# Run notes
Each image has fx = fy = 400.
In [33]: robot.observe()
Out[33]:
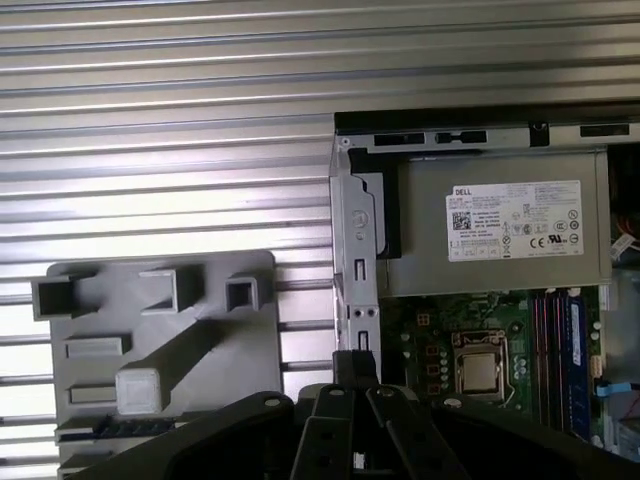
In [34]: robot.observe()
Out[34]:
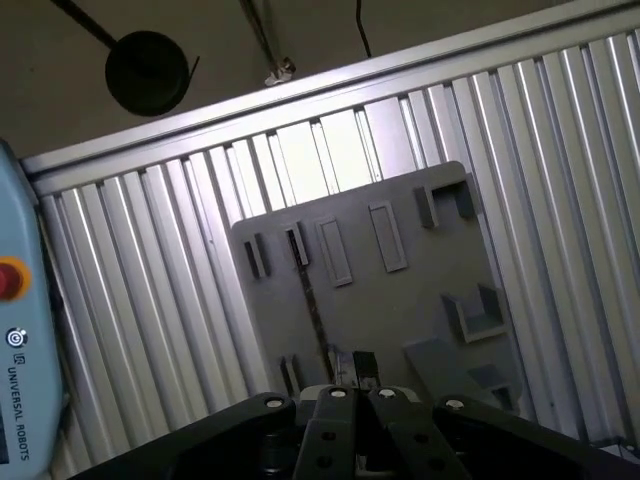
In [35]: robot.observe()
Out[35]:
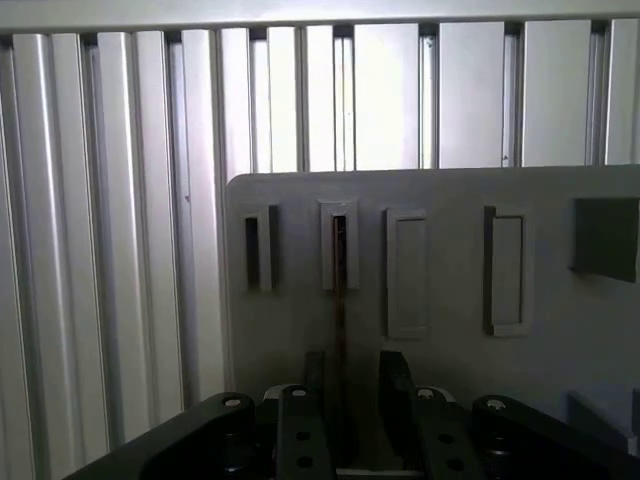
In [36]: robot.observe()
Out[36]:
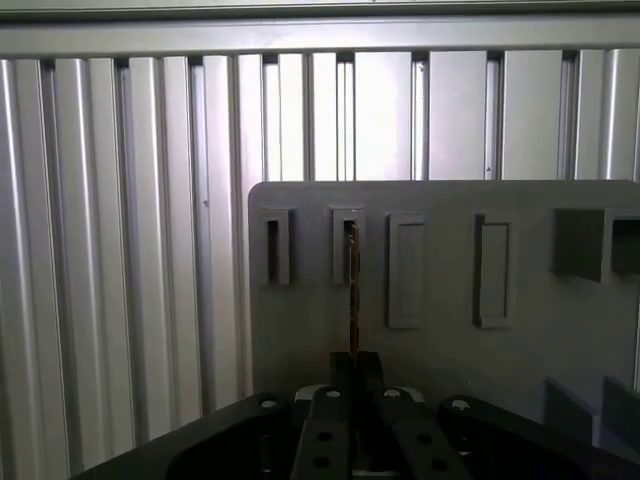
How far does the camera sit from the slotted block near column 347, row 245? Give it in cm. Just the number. 20.0
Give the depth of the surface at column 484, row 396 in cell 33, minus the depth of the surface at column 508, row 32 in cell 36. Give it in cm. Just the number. 16.0
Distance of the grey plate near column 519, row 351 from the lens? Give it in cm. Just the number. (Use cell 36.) 21.2
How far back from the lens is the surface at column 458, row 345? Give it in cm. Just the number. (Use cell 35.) 18.6
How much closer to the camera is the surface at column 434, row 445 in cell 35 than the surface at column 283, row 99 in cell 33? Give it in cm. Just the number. 29.3
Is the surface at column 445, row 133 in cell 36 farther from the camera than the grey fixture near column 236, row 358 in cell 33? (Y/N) N
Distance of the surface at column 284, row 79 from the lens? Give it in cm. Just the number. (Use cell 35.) 18.4
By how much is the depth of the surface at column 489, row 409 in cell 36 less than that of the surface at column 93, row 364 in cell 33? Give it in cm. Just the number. 26.5
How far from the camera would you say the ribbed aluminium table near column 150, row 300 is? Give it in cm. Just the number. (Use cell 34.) 35.2
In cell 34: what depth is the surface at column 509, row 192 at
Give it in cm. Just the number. 34.1
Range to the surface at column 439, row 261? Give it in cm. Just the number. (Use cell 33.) 22.3
